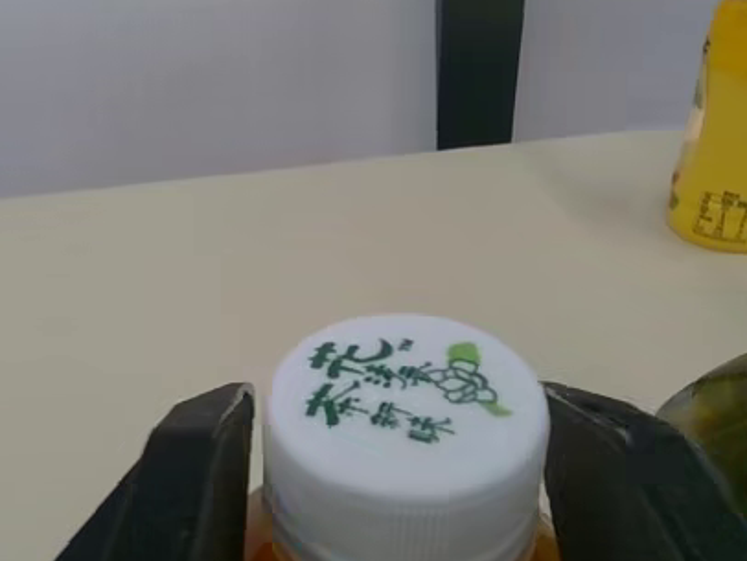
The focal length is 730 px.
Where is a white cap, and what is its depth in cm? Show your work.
Position in the image: (407, 420)
Edge pixels: (265, 463), (543, 463)
Size in the image = 543 - 265 = 278 px
Physical size: about 3.0 cm
Depth = focal length * physical size / size in the image = 730 * 3.0 / 278 = 7.9 cm
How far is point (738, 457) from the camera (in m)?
0.10
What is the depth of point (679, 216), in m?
0.39
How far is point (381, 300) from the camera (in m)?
0.36
